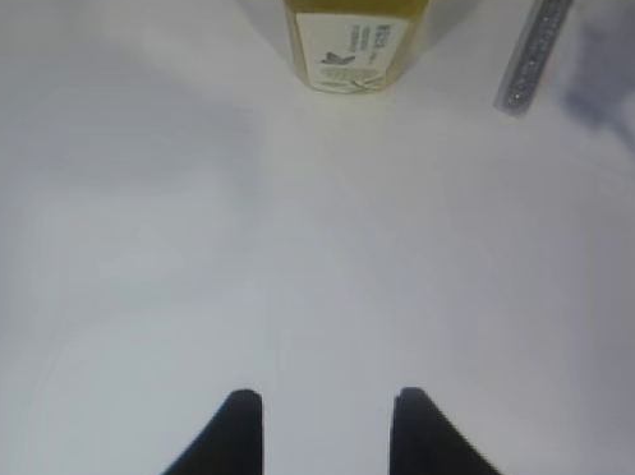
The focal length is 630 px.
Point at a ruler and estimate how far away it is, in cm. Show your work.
Position in the image: (537, 42)
Opposite edges: (520, 38), (550, 51)
Span in the image = √((550 − 520)² + (51 − 38)²) = 33 px
Actual span ≈ 1.8 cm
Distance = focal length × actual span / span in the image = 630 × 1.8 / 33 = 34.4 cm
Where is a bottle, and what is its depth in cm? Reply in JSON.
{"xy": [353, 30], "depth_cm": 25.1}
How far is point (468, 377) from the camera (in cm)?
36.6
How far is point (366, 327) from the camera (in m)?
0.366
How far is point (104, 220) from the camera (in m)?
0.366
